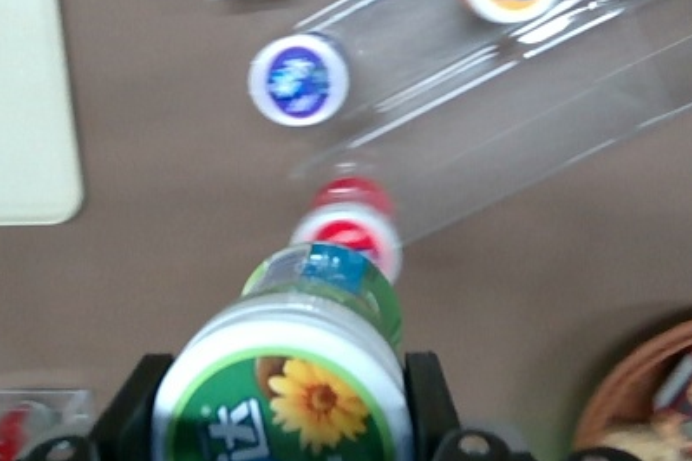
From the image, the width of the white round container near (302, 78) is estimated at 6.2 centimetres.
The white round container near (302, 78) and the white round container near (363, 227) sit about 10.3 centimetres from each other.
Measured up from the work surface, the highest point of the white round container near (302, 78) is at 17.2 centimetres.
